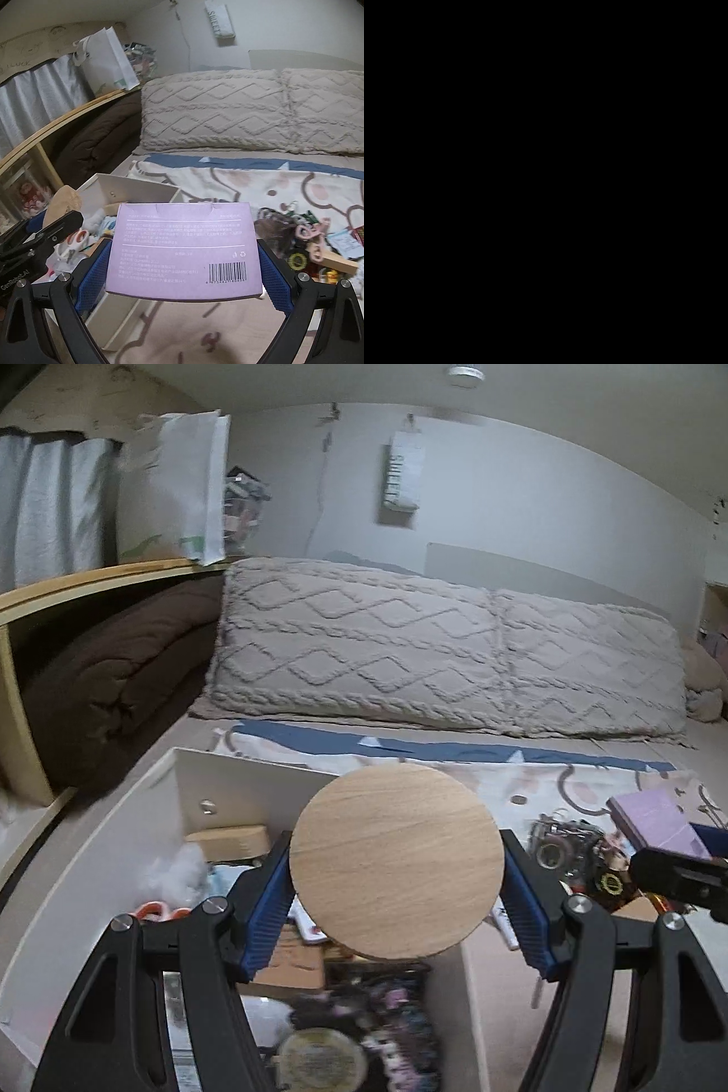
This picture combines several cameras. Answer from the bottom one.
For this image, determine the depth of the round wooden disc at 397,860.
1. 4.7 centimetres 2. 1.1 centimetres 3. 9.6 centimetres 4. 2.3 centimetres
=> 3. 9.6 centimetres
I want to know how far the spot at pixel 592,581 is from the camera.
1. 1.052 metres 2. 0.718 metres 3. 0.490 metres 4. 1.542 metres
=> 1. 1.052 metres
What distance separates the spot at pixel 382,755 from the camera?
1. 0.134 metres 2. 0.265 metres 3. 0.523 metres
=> 3. 0.523 metres
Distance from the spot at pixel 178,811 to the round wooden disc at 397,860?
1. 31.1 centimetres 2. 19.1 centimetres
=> 1. 31.1 centimetres
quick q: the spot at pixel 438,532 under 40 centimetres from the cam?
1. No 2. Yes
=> 1. No
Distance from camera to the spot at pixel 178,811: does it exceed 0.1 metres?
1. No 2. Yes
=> 2. Yes
